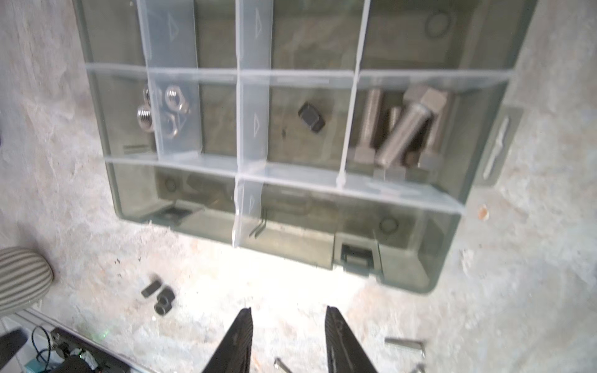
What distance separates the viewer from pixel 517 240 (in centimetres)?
16.5

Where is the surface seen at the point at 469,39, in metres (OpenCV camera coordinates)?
(0.120, -0.100, 0.139)

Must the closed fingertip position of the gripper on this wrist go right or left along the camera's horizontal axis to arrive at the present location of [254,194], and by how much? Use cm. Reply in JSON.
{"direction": "left", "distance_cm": 3.0}

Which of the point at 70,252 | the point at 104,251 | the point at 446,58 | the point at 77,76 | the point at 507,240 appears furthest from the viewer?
the point at 70,252

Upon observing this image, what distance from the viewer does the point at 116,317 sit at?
1.223ft

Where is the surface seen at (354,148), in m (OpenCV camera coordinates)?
(0.050, -0.037, 0.159)

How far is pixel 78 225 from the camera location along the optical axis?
327 mm

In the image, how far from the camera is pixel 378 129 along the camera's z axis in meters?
0.162

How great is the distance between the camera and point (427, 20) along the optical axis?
0.142m

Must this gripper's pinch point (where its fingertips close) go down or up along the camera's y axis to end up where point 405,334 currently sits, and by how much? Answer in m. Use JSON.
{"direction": "down", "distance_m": 0.080}

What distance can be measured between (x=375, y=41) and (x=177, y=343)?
1.474 ft

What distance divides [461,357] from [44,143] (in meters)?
0.570

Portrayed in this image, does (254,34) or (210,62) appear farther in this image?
(210,62)

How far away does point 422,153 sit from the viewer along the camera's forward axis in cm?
14.5

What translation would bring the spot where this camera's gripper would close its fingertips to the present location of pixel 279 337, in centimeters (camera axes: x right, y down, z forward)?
(-0.9, 11.4, 17.6)

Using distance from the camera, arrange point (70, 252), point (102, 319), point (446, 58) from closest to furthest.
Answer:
point (446, 58)
point (70, 252)
point (102, 319)

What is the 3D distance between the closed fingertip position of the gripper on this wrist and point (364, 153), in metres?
0.118

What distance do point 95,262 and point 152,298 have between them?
117 mm

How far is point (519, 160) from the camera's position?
0.151 meters

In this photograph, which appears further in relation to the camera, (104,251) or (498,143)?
(104,251)

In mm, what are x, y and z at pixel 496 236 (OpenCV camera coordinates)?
(168, 27, 169)

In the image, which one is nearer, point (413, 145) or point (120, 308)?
point (413, 145)

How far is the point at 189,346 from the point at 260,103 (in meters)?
0.359

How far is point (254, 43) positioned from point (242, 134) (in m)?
0.059

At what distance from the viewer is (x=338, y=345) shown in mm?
70

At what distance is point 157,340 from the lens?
354 millimetres

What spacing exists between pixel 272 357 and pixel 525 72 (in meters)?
0.362
